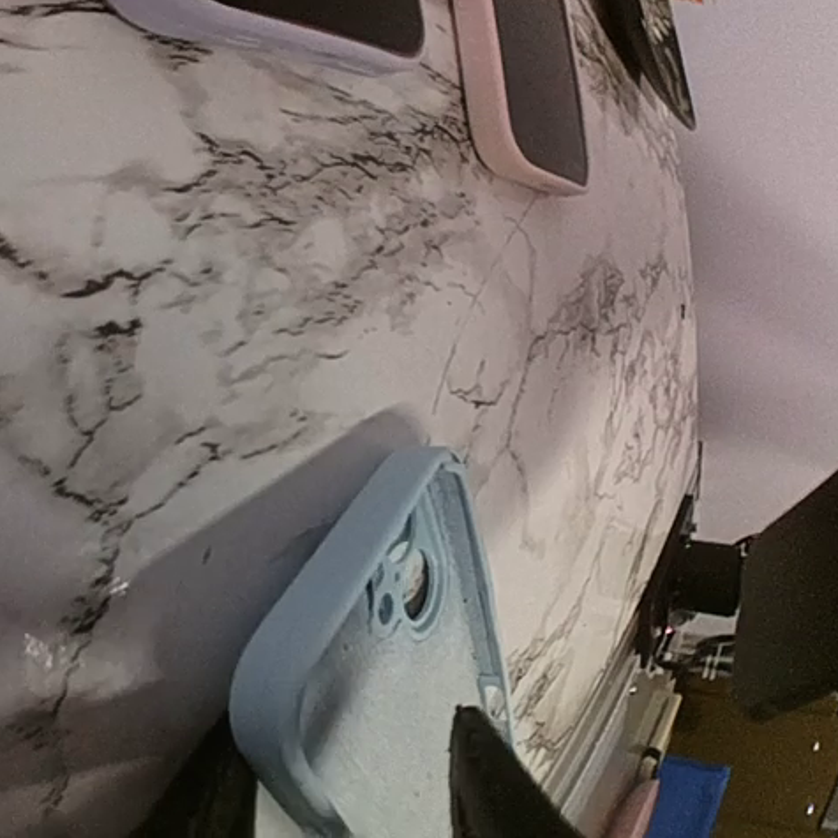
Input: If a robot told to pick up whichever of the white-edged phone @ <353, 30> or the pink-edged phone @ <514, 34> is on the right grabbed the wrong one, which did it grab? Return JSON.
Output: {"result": "the white-edged phone"}
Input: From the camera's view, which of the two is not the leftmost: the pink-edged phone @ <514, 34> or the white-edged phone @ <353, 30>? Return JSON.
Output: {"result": "the pink-edged phone"}
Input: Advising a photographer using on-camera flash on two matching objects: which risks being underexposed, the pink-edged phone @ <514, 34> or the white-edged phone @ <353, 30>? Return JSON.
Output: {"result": "the pink-edged phone"}
